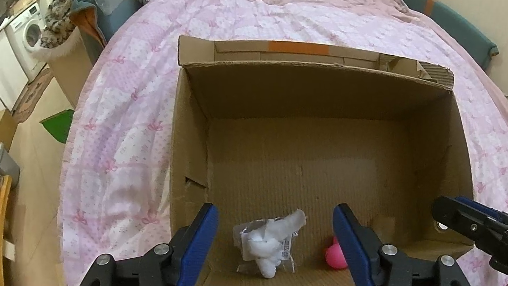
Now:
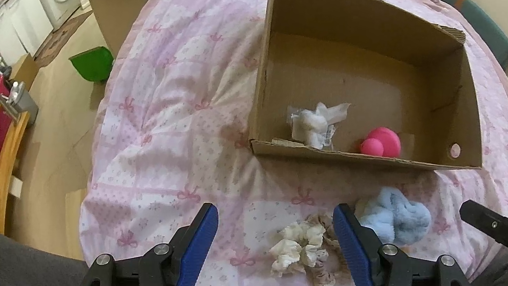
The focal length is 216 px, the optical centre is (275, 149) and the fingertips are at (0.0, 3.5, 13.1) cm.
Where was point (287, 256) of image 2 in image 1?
out of view
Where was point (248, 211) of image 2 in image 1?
out of view
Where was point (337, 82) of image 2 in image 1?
[293, 173]
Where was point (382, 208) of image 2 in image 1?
out of view
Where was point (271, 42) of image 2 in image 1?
[209, 134]
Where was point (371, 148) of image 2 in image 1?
[335, 259]
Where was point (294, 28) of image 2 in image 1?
[234, 112]
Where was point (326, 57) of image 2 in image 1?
[278, 142]
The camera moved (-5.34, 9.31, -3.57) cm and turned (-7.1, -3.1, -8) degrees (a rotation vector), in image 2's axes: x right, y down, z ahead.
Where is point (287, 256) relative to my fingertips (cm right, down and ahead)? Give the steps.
In image 1: out of view, so can't triangulate
Depth by eye ≈ 16.4 cm
Right of the camera ≈ 1.0 cm
Down from the camera ≈ 8.9 cm
From the fingertips = (right, down, depth) - fingertips = (1.0, 8.9, 16.4) - (0.0, 3.5, 13.1) = (1.0, 5.4, 3.3) cm
If I closed now, would that point be between the fingertips? no
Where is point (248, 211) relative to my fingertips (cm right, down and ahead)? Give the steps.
In image 1: out of view, so can't triangulate
Depth by eye ≈ 21.3 cm
Right of the camera ≈ -2.7 cm
Down from the camera ≈ 6.3 cm
From the fingertips = (right, down, depth) - fingertips = (-2.7, 6.3, 21.3) - (0.0, 3.5, 13.1) = (-2.7, 2.8, 8.2) cm
If I closed now, would that point be between the fingertips? no
